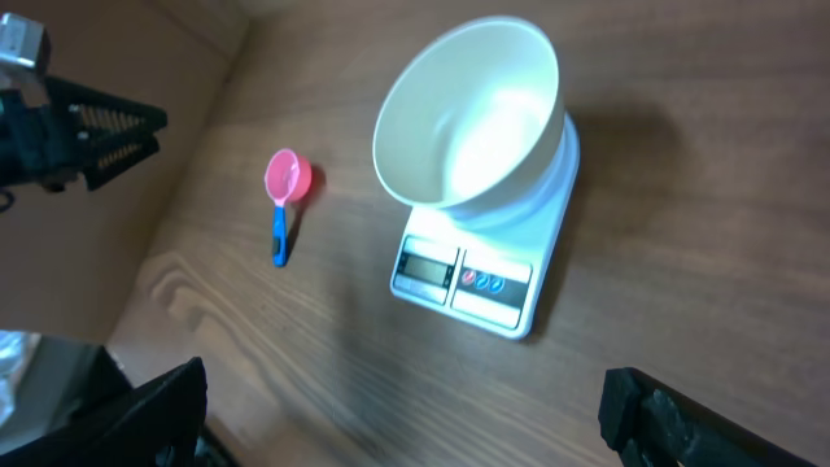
[INFO] L/R of the scale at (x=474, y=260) w.r.t. gripper: Right.
